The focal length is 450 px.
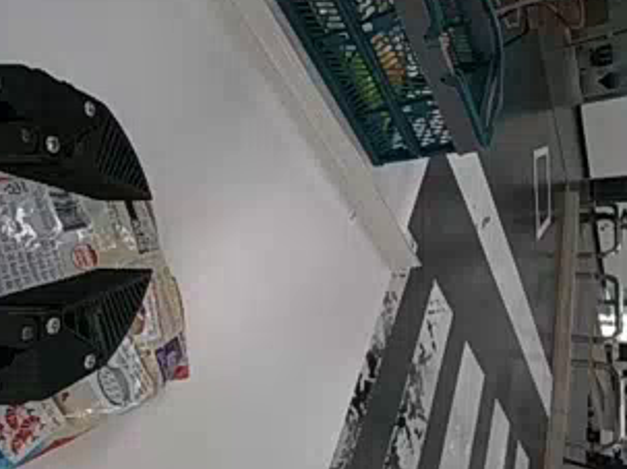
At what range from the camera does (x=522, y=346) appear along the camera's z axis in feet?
15.43

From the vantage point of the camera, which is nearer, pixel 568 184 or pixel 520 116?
pixel 520 116

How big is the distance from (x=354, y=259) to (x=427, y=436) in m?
2.43

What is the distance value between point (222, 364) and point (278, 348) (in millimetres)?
80

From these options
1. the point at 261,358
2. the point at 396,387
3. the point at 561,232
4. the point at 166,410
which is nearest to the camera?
the point at 166,410

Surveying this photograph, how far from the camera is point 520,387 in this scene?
457.1 cm

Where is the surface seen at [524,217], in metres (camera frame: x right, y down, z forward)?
(2.292, -0.181, 5.021)

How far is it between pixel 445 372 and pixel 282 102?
2783mm

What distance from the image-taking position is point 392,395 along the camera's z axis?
7.588 ft

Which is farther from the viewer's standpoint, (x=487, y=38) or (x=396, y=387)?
(x=396, y=387)

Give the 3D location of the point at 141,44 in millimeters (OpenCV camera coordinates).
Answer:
(-141, -156, 358)

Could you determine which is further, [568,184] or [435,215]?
[568,184]

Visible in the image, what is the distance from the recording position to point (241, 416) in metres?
0.43

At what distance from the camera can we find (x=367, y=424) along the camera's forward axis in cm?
210.7

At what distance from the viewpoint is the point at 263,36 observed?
45.5 centimetres

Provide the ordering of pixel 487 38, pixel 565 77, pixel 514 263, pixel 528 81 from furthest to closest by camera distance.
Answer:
pixel 565 77, pixel 528 81, pixel 514 263, pixel 487 38

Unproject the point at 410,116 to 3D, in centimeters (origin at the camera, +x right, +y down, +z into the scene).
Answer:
(12.2, -15.0, 57.7)

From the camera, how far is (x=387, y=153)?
2.125 feet

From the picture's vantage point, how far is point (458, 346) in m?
3.14

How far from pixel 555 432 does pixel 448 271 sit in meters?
3.92

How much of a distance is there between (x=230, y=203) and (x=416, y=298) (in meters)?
2.32

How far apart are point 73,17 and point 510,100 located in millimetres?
5071

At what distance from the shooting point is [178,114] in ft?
1.27
